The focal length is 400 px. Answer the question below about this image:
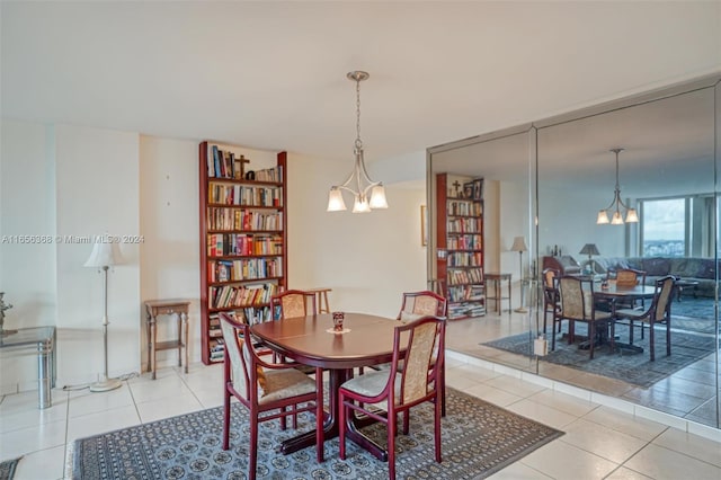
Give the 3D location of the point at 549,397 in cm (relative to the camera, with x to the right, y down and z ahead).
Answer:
(168, 140, 354)

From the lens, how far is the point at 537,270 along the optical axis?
156 inches

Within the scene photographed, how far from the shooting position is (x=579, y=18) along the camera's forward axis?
2.06 meters

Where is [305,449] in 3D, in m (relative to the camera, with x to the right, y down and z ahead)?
(-0.36, 1.39, 2.65)

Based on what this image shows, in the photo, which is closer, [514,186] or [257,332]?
[257,332]

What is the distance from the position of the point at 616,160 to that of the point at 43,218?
524 cm

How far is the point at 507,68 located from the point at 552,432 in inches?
102

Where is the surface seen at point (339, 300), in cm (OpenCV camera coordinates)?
(-30, 86, 570)

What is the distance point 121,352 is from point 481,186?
427 cm

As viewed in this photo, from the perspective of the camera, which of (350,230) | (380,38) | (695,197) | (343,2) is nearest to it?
(343,2)

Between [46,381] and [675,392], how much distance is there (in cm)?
509

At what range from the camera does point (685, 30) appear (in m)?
2.21

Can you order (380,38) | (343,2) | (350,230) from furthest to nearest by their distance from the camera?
(350,230) → (380,38) → (343,2)

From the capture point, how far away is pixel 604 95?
3.15 meters

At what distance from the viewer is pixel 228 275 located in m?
4.66

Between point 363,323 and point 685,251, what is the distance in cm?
252

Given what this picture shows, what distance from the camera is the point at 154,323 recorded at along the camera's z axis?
13.6ft

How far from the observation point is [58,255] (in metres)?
3.83

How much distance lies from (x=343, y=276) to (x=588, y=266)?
318 centimetres

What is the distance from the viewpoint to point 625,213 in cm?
331

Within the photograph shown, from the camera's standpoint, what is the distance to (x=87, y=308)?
395cm

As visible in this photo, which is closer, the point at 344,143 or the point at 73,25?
the point at 73,25

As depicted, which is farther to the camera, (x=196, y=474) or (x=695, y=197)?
(x=695, y=197)
